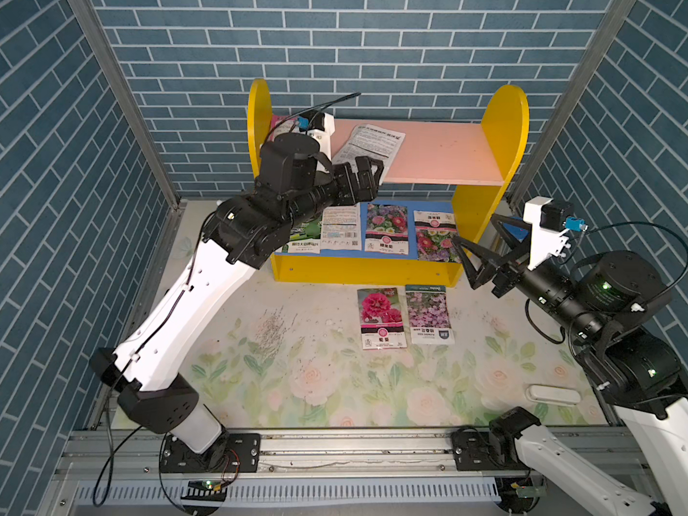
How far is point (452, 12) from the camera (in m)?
0.816
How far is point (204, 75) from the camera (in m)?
0.933
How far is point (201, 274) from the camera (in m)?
0.415
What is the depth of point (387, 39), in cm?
86.6
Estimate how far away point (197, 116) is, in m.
1.022
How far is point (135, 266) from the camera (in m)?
1.040
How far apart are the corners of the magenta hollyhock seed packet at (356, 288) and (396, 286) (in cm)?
11.2
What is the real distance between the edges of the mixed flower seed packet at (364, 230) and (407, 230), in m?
0.116
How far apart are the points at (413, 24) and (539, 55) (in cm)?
34.4
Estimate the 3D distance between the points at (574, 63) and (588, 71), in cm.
4.0
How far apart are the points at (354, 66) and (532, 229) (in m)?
0.653
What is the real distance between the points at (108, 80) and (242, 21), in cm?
38.2
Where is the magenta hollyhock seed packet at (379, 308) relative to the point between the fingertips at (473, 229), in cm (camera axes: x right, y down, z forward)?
-9.2, 21.4, 41.1
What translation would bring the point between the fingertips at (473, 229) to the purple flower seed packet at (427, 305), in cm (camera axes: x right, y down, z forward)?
3.6, 20.5, 40.2
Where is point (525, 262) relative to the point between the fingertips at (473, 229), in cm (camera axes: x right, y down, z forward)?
3.3, 4.4, -8.8
